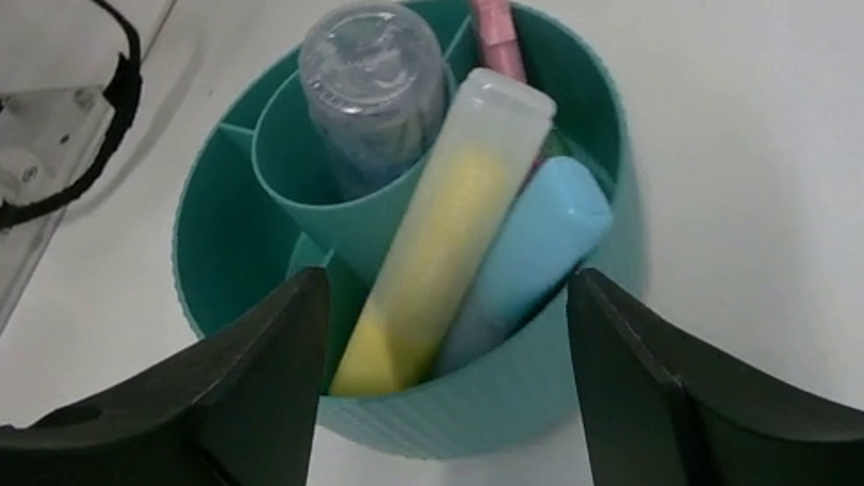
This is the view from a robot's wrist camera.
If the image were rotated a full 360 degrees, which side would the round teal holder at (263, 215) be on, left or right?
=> Left
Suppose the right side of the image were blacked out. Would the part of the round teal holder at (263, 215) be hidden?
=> No
